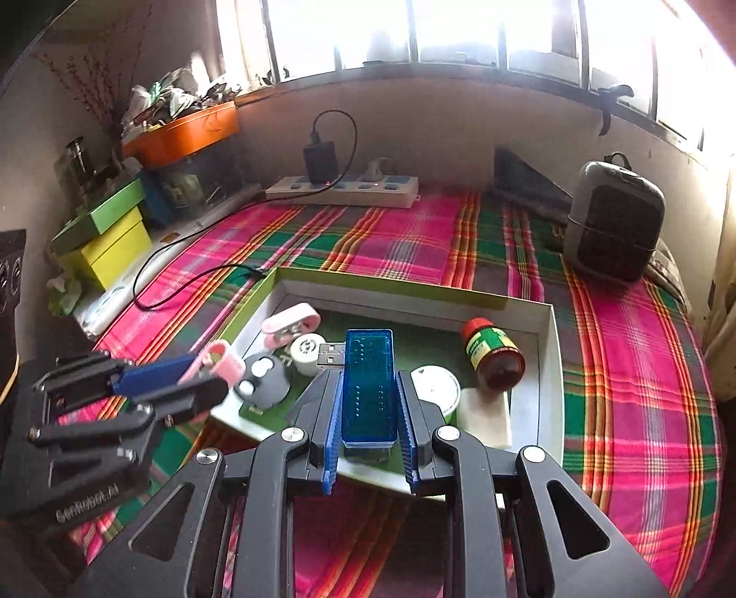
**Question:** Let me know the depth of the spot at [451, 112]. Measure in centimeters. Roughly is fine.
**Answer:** Close to 35 centimeters.

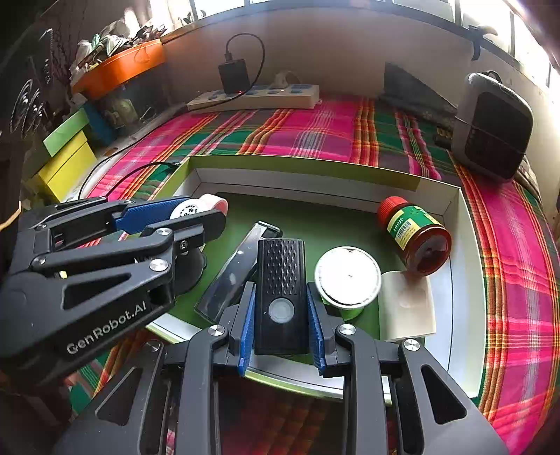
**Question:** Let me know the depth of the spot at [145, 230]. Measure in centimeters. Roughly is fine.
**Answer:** Close to 9 centimeters.

